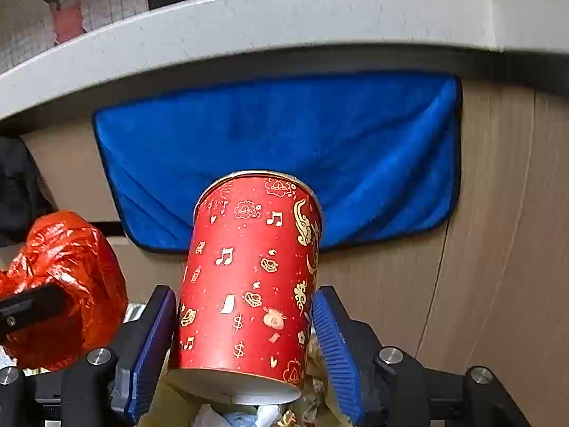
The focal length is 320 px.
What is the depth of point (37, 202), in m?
0.354
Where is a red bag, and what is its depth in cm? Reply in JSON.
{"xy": [65, 250], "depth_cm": 16.4}
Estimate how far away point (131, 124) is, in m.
0.300
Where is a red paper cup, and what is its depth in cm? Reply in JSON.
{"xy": [249, 274], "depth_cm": 11.1}
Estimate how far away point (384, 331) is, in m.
0.364
